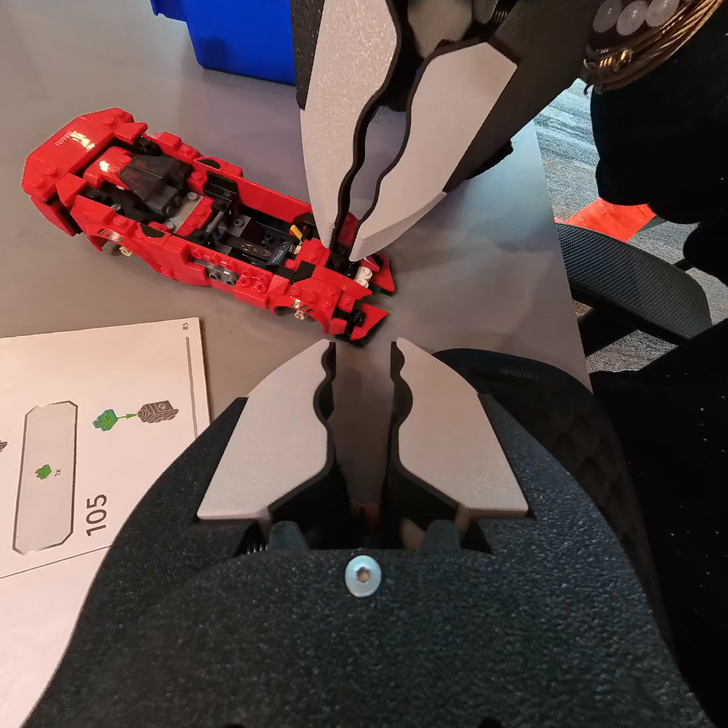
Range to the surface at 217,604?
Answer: Roughly 1.8 inches from the viewpoint.
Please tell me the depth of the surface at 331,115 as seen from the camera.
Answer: It's roughly 4.5 inches from the lens.
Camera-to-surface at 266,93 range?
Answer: Estimated at 9.2 inches.
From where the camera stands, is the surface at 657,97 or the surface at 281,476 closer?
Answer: The surface at 281,476 is nearer.
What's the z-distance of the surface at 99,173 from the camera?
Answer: 5.5 inches or so.
